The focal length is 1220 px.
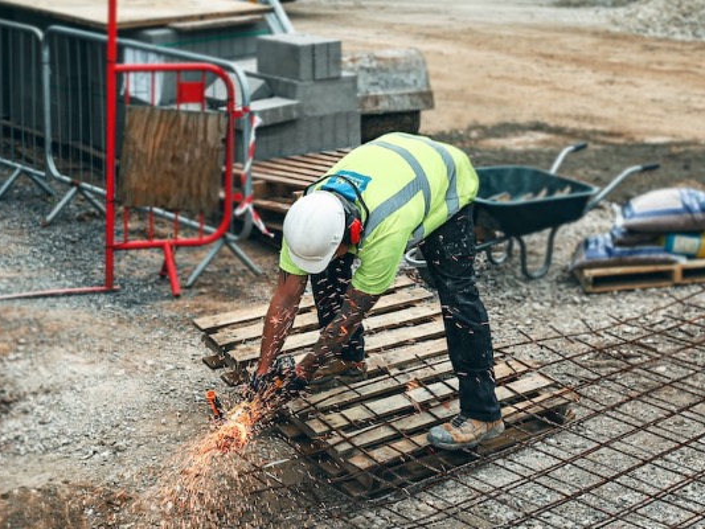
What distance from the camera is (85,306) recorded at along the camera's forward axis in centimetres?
760

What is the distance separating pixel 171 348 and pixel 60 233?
2.40 m

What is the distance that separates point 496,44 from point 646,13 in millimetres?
3623

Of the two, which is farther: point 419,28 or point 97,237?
point 419,28

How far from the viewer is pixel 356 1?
2244 centimetres

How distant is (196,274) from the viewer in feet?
26.3

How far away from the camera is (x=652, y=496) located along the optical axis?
5.23m

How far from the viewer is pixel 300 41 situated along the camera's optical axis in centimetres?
885

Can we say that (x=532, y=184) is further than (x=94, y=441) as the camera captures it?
Yes

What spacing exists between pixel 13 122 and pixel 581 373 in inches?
223

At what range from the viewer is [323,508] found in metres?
5.29

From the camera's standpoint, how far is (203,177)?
777cm

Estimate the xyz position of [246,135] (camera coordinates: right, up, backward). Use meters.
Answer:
(-0.68, 0.83, -7.90)

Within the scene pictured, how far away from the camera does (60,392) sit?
20.8 ft

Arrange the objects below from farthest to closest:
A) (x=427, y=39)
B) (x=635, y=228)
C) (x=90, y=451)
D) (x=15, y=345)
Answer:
(x=427, y=39)
(x=635, y=228)
(x=15, y=345)
(x=90, y=451)

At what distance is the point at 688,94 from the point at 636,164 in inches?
143

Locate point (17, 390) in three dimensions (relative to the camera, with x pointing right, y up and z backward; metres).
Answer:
(-1.73, -0.65, -6.33)

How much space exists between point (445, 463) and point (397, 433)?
26 cm

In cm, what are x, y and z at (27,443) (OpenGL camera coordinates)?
(-154, -85, -581)

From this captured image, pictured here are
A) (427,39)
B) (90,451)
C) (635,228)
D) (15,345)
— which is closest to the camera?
(90,451)

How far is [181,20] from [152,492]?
16.5 ft

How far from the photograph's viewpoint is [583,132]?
497 inches

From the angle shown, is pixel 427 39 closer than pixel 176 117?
No
